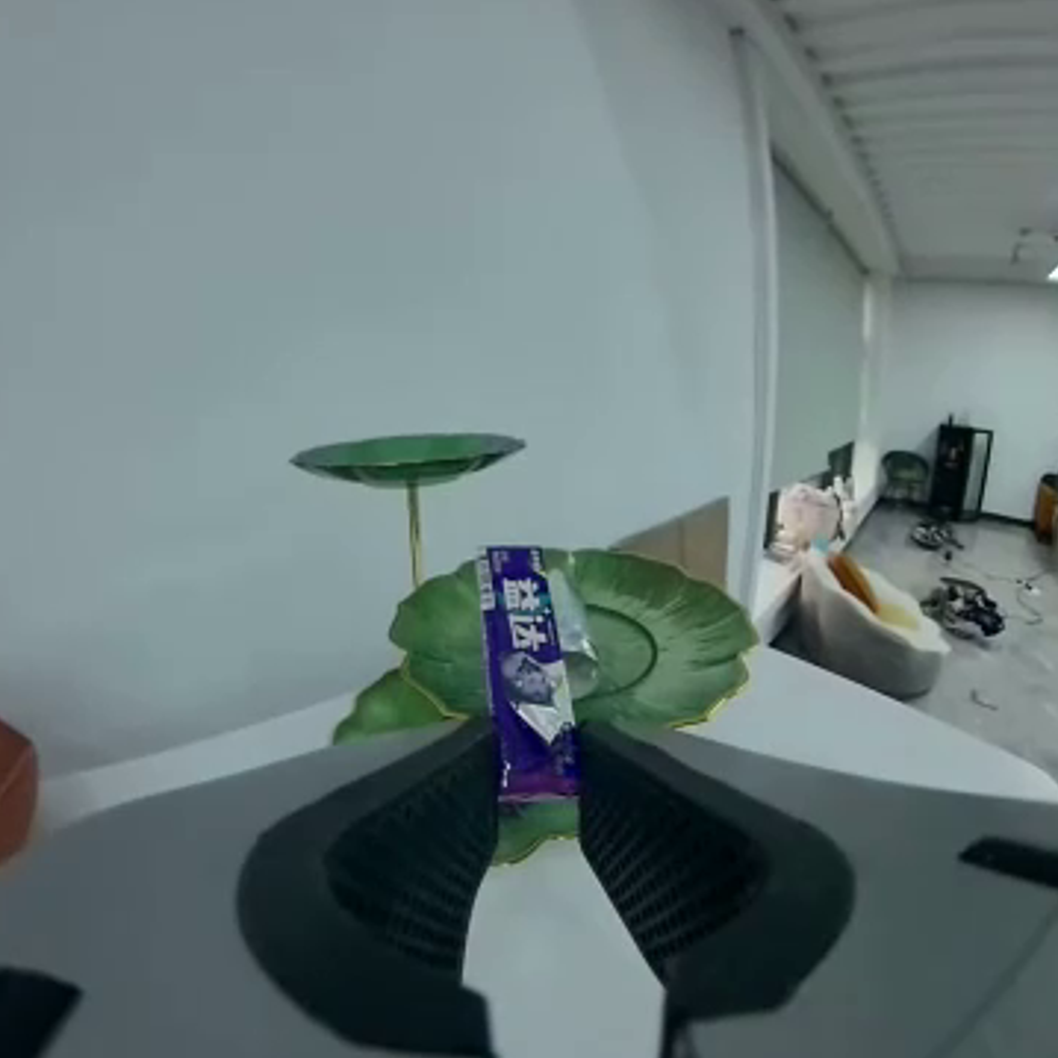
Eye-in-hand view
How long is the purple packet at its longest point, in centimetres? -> That's around 6.9 cm.
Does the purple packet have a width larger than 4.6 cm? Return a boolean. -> False
